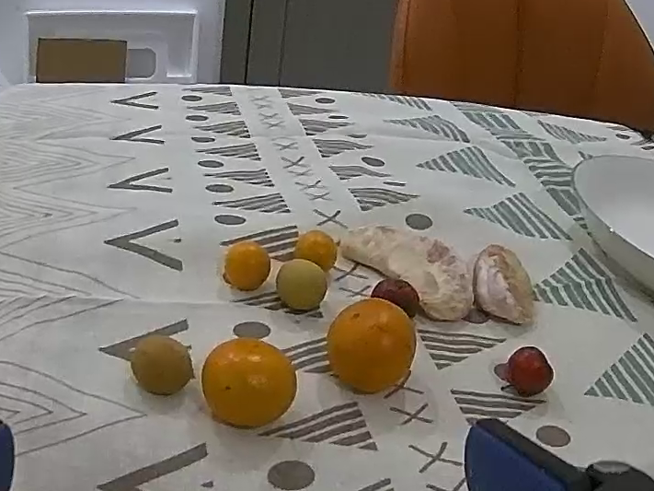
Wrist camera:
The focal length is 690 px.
If you use the orange fruit at (246, 379) as a reference, is the dark red fruit at (527, 371) on the left or the right in the photo?
right

is a 2 cm opening between the fingers too small for the orange fruit at (246, 379)? True or false?
true

